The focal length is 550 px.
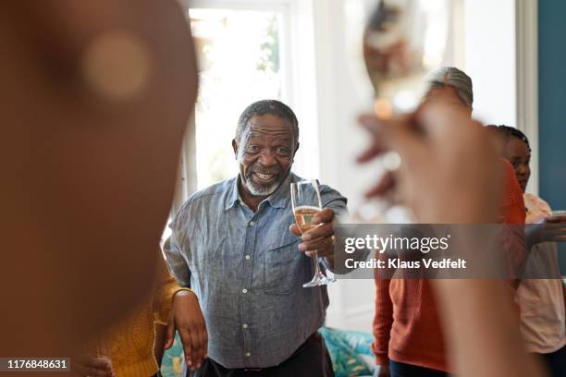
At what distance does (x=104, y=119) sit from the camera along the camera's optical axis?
0.86 ft

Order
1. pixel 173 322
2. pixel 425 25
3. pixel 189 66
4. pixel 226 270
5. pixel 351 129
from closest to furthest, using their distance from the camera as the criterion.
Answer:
pixel 189 66 < pixel 425 25 < pixel 173 322 < pixel 226 270 < pixel 351 129

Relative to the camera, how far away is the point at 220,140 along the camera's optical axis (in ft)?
12.1

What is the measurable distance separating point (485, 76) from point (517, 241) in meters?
1.71

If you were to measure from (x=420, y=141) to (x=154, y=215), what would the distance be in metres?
0.17

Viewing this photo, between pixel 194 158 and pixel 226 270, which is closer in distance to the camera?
pixel 226 270

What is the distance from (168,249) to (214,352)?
1.12 feet

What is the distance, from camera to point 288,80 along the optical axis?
385cm

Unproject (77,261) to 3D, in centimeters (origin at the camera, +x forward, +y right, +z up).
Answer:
(27, -10, -4)

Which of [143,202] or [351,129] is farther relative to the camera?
[351,129]

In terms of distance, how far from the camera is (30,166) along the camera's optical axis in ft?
0.83

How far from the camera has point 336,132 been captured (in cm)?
356

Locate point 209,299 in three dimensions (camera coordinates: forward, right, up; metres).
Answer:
(1.60, -0.21, -0.33)

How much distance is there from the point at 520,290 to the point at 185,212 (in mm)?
1114

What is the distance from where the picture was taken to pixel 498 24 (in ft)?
9.12

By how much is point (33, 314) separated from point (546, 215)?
5.43ft

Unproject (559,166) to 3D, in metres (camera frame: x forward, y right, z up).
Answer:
(2.82, 1.42, 0.11)

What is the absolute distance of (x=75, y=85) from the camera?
0.25m

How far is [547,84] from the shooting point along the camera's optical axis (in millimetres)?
2783

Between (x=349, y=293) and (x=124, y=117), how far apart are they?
3.49m

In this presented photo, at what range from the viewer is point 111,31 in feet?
0.84

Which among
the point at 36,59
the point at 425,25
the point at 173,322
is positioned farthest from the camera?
the point at 173,322

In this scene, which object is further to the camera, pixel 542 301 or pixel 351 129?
pixel 351 129
